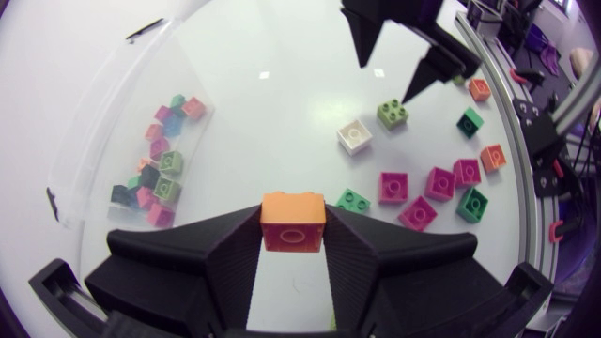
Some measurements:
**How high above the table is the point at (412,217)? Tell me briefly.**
Its height is 1.7 centimeters.

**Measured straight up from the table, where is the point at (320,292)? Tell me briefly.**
It's 0.0 centimeters up.

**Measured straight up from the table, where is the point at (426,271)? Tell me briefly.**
It's 19.3 centimeters up.

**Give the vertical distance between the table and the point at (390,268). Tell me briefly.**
Its height is 19.6 centimeters.

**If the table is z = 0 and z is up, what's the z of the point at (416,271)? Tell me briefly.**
Its height is 19.3 centimeters.

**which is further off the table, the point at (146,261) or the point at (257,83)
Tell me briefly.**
The point at (146,261) is higher.

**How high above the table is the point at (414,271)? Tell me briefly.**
It's 19.3 centimeters up.

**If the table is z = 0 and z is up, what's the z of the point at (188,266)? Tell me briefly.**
It's 20.6 centimeters up.

